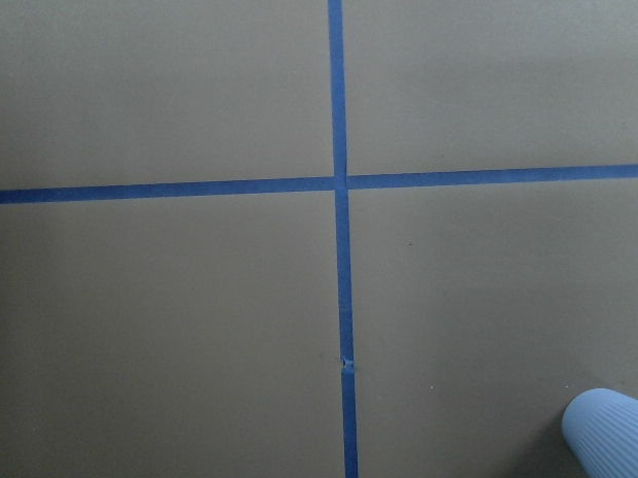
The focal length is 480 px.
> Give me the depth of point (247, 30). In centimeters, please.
34.6cm
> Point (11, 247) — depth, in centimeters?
35.7cm
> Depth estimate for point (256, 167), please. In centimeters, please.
35.3cm
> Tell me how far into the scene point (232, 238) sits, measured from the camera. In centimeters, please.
35.7cm
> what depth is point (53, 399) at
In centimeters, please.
36.5cm
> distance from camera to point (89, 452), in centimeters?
36.8cm
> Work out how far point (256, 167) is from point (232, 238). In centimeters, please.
5.6cm
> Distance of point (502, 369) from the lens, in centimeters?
36.4cm
